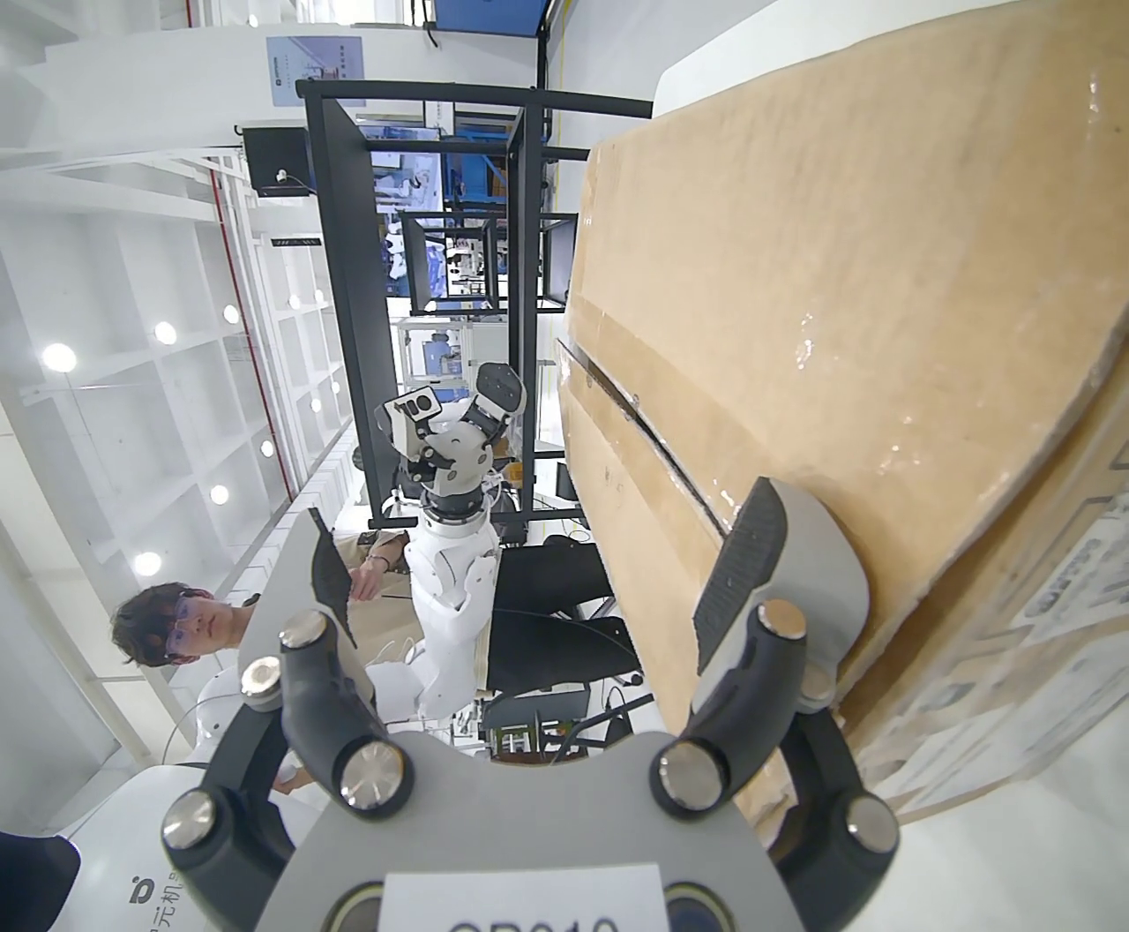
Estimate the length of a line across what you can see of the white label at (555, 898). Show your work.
True span ≈ 3.1 cm
Opposite edges: (383, 898), (663, 898)
Apparent span = 663 - 383 = 280 px
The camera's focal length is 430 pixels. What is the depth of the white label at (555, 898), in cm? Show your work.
Distance = focal length · true span / apparent span = 430 · 3.1 / 280 = 4.8 cm
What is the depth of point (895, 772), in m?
0.104
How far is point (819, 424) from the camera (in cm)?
9.0
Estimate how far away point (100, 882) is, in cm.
31.8
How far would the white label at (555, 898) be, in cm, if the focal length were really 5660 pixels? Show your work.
Distance = focal length · true span / apparent span = 5660 · 3.1 / 280 = 62.7 cm
